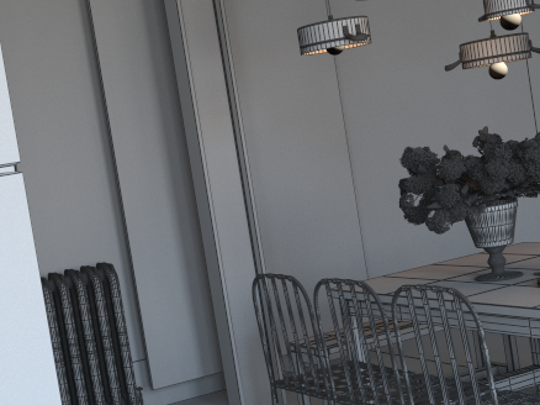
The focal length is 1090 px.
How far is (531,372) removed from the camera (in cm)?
579

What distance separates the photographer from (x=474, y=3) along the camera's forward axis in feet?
26.6

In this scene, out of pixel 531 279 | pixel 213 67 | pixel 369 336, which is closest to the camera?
pixel 531 279

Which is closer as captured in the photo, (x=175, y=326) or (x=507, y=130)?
(x=175, y=326)

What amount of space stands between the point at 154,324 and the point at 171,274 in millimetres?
318

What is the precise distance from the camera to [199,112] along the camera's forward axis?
624 centimetres

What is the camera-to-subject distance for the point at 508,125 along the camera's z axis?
824 cm

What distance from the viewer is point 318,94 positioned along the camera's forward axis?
719cm

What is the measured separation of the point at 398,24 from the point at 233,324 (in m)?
2.64

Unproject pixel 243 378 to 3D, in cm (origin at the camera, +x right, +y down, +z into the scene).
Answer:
(-16, 102, 635)

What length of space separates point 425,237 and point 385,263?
0.39 meters

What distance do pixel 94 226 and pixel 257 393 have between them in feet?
4.55

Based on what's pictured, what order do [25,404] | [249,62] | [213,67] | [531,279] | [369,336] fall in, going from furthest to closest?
[249,62] → [213,67] → [369,336] → [531,279] → [25,404]

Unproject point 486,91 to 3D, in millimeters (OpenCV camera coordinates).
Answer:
(1537, -792, 8130)

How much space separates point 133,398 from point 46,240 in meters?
1.06

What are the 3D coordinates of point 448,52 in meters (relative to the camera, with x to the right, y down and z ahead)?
(1.24, -1.06, 7.96)

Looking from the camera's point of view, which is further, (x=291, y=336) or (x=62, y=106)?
(x=291, y=336)

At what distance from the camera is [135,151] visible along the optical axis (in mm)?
6517

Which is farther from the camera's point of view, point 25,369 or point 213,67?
point 213,67

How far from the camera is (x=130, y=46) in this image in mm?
6517

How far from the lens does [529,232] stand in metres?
8.31

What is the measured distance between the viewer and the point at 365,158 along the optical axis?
7.58 m

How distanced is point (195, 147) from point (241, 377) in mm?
1351
